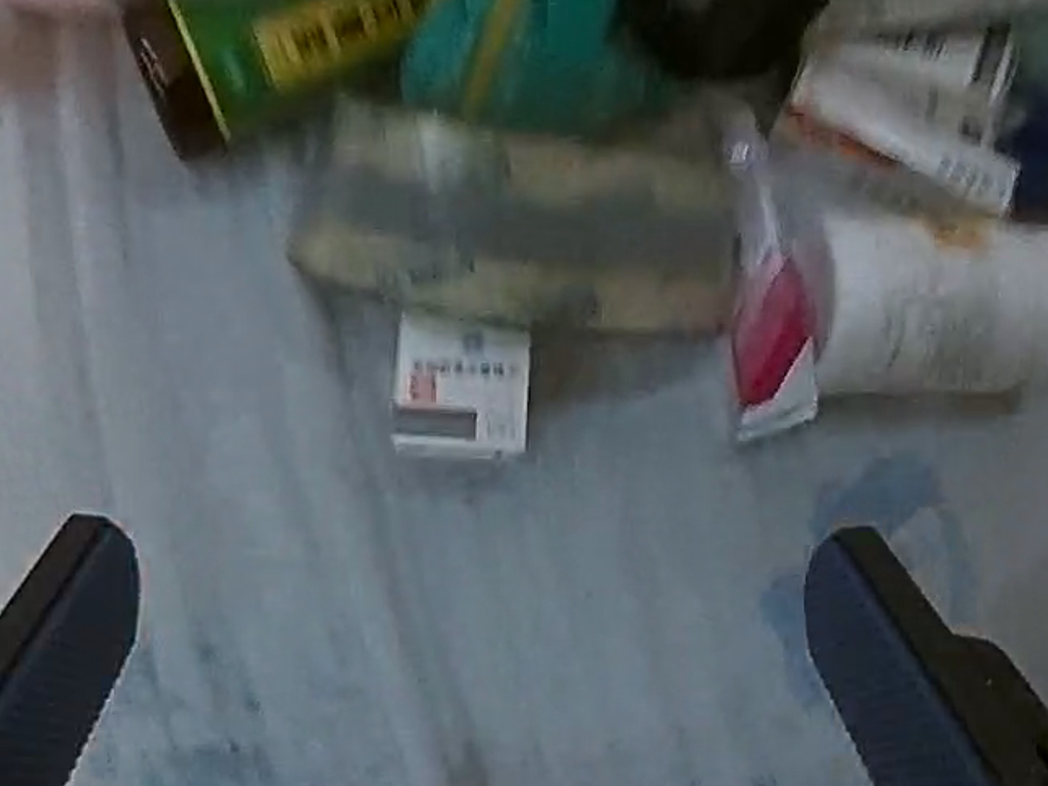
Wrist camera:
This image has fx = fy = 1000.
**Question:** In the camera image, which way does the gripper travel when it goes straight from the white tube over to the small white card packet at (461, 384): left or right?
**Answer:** left

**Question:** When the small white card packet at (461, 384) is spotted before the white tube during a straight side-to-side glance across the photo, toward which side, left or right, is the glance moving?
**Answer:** right

